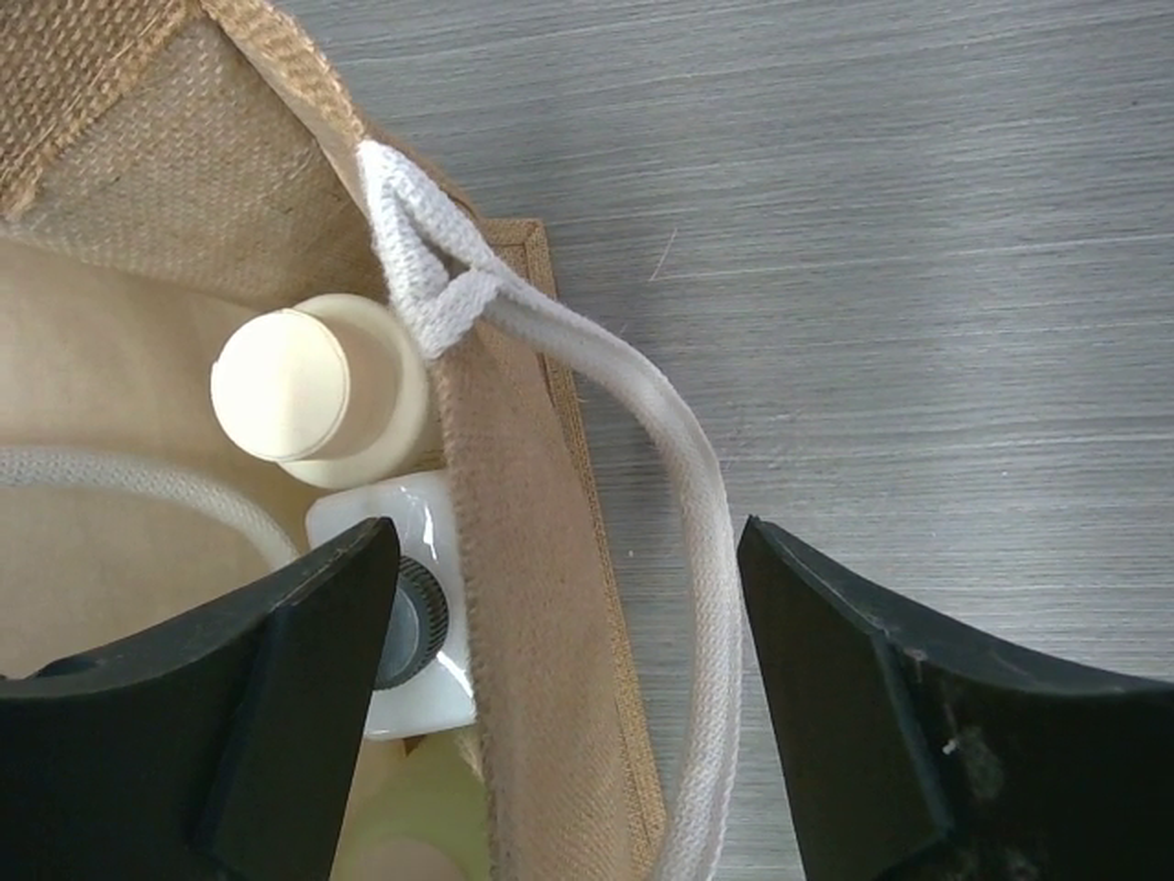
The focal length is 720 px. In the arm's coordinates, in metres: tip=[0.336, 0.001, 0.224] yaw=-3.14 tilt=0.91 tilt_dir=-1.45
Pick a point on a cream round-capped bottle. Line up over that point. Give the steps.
Cream round-capped bottle: pixel (303, 384)
Spot straight below the gripper: (636, 498)
Offset right in the image: about -0.089 m
Offset up in the image: about 0.040 m
Image right, in the arm's axes = (cos(yaw), sin(yaw)) = (cos(-3.14), sin(-3.14)) = (-1.000, -0.002)
Image up, in the arm's axes = (-sin(yaw), cos(yaw)) = (0.002, -1.000)
Move = offset right * image right + offset up * image up = -0.089 * (-1.000, -0.002) + 0.040 * (0.002, -1.000) = (0.089, -0.040) m
Goal = tip + move = (0.336, 0.001) + (0.089, -0.040) = (0.425, -0.039) m
Distance to move = sqrt(0.089^2 + (-0.040)^2) = 0.098 m
Lined up before the move (within 0.02 m)? 0.098 >= 0.02, so no
